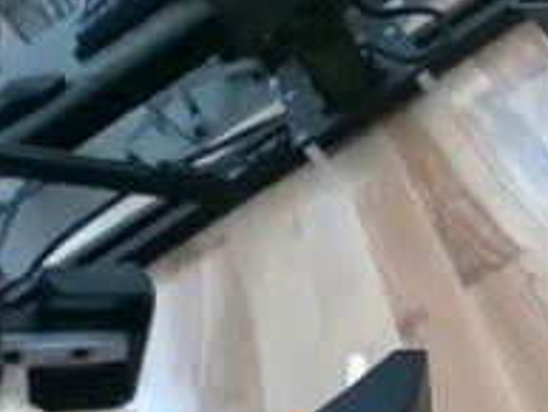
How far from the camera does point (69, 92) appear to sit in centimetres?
117.2

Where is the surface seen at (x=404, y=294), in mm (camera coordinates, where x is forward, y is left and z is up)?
(527, -76, -51)

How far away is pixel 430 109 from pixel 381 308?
228 mm

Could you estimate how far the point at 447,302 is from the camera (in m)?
0.496

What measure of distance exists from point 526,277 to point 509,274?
14 millimetres

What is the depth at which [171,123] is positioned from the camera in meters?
1.193

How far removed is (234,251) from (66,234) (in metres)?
0.259

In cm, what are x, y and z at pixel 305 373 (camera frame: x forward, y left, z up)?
(52.8, -1.9, -9.4)

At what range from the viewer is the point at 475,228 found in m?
0.534

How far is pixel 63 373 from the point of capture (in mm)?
330

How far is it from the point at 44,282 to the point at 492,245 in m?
0.271

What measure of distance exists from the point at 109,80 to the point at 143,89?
0.129ft

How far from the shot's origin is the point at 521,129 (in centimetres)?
59.4

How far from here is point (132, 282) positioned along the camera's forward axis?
0.325 meters

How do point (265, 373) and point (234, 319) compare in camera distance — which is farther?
point (234, 319)

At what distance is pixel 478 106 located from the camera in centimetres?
65.5

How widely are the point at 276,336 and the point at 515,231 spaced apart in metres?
0.165

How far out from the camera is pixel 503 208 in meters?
0.530

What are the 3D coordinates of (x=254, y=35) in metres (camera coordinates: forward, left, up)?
(0.728, 0.011, 0.130)

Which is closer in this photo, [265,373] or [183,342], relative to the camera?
[265,373]
